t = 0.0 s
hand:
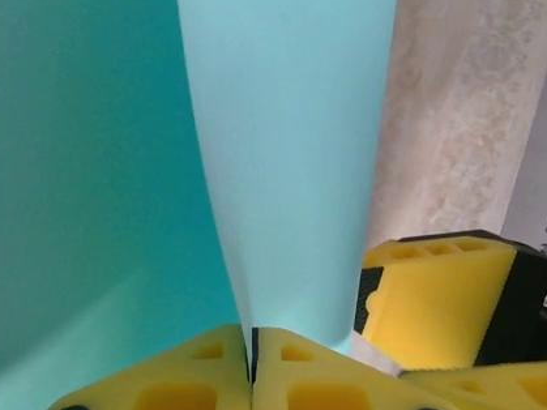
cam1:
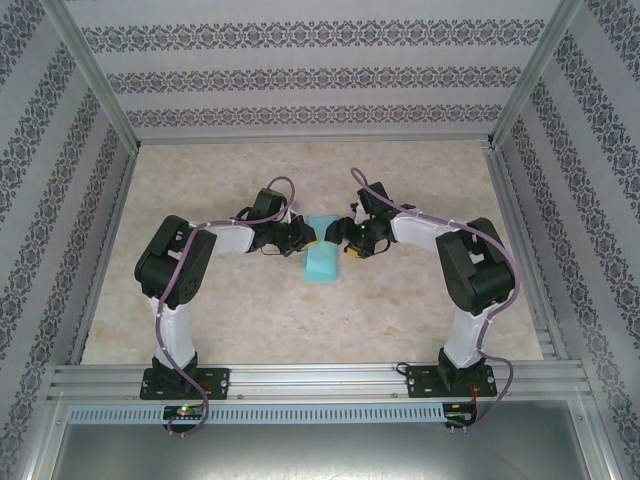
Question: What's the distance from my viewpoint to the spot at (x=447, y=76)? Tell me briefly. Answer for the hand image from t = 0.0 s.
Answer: I'd estimate 249 mm.

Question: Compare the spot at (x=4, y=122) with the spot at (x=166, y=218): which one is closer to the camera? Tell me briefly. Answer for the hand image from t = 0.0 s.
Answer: That's the spot at (x=4, y=122).

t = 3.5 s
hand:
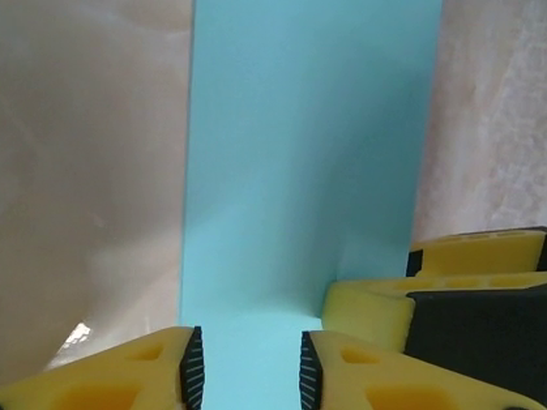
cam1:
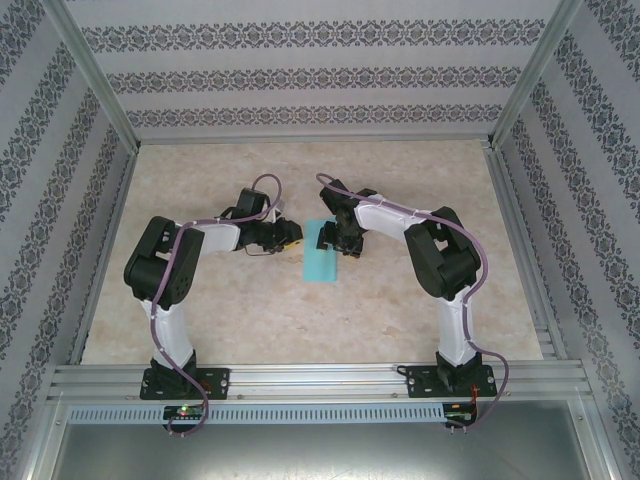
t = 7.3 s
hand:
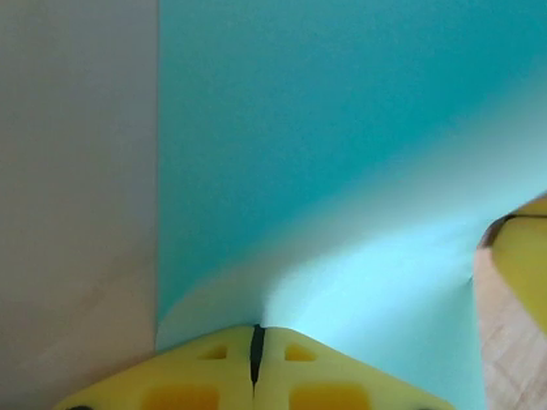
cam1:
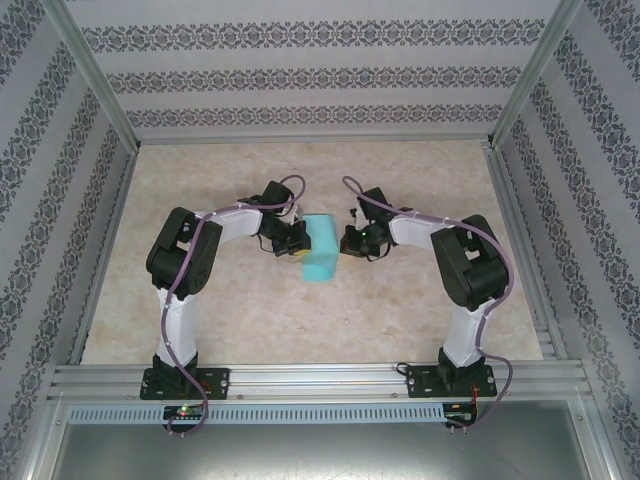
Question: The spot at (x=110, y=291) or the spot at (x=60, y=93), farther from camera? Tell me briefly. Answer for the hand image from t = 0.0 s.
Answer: The spot at (x=110, y=291) is more distant.

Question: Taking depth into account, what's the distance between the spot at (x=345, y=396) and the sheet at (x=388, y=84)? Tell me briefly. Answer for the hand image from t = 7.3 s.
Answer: The distance is about 52 mm.

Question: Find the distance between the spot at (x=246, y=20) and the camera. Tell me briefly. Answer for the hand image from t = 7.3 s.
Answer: Depth: 65 mm.

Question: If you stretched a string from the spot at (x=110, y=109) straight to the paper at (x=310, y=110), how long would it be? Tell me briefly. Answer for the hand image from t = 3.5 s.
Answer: Roughly 63 mm in a straight line.

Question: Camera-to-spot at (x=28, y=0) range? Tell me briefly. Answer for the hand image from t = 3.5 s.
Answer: About 73 mm from the camera.

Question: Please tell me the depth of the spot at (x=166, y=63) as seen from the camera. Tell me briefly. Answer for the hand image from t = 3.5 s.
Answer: 97 mm from the camera.

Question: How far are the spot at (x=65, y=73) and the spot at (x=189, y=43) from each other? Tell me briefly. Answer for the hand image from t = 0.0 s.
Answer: Close to 29 mm.

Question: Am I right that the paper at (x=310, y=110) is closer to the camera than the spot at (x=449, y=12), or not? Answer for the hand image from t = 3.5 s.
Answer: Yes.

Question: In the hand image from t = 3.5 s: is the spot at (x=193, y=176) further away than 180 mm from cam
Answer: No.

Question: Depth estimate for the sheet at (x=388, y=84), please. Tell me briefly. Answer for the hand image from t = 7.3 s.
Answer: It's 92 mm away.

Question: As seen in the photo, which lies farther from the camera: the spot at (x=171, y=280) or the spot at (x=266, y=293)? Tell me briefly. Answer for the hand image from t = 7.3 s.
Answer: Looks like the spot at (x=266, y=293).

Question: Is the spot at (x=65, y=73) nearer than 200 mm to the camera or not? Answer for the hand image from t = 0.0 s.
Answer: Yes.

